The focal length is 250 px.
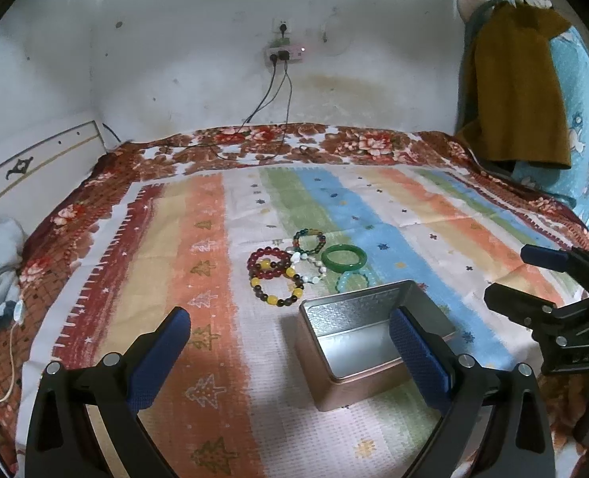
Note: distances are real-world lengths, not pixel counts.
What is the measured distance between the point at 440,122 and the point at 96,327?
1801mm

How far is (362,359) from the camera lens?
0.807 feet

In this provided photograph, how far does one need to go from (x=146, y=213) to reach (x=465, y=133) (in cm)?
169.9

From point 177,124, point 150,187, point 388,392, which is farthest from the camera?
point 177,124

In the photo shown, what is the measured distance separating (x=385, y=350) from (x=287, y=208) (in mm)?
381

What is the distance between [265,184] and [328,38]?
0.902 m

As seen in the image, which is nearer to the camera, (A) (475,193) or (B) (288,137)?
(A) (475,193)

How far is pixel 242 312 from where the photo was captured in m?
0.296

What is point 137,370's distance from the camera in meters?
0.059

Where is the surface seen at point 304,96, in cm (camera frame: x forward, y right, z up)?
(105.6, 5.0, 70.1)

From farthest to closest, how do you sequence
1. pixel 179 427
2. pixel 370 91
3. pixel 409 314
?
pixel 370 91, pixel 179 427, pixel 409 314

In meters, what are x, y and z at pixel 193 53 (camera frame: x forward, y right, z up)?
(0.819, -0.465, 0.866)

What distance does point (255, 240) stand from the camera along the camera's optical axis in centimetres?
43.8

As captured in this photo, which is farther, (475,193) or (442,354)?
(475,193)

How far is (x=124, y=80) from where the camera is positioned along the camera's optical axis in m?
0.783

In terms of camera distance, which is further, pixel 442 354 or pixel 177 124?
pixel 177 124

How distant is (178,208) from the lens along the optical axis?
1.740 ft

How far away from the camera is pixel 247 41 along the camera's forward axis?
33.24 inches

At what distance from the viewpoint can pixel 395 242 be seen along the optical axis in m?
0.455

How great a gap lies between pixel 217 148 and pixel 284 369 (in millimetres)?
899

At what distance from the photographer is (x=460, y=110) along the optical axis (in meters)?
1.180

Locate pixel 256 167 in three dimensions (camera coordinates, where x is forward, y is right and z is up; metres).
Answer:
(0.779, -0.124, 0.236)

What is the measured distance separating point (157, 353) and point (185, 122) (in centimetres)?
121.4
